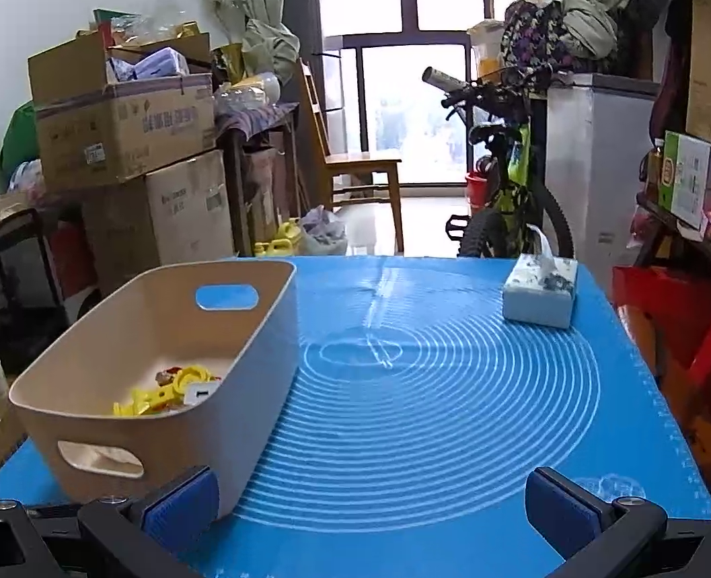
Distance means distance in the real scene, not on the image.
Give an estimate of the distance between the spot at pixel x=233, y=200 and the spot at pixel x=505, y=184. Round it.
3 ft.

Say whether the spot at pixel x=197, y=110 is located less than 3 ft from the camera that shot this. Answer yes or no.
No.

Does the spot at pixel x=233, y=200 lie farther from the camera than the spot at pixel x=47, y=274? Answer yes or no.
Yes.

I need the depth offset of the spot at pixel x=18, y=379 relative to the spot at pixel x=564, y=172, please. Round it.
-5 ft.

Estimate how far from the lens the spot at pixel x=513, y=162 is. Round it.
4 ft.

